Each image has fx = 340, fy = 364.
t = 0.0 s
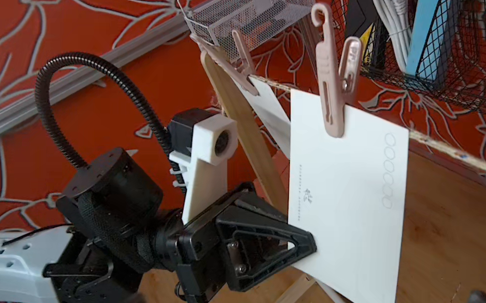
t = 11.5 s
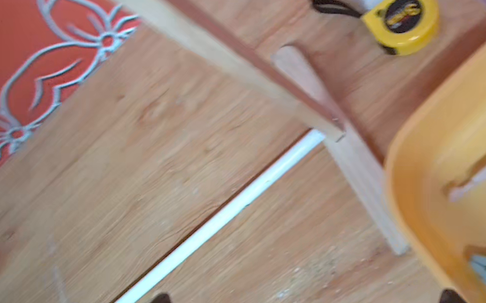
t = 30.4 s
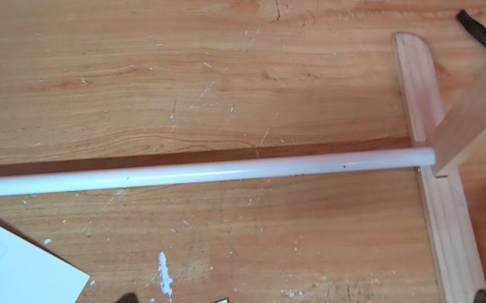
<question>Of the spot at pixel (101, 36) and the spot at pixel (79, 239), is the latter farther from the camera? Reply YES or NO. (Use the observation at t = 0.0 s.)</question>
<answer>NO</answer>
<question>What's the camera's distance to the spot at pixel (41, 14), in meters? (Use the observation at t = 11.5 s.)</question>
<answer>~0.536 metres</answer>
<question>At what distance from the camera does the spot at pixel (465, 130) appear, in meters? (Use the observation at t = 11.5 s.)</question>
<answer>~0.230 metres</answer>
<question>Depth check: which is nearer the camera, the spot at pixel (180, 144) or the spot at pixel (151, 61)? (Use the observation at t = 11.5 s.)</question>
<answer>the spot at pixel (180, 144)</answer>
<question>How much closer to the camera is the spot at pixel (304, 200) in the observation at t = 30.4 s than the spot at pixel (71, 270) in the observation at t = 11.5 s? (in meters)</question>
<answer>0.221 metres</answer>
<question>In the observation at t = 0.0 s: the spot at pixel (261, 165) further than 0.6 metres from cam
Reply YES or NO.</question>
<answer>NO</answer>
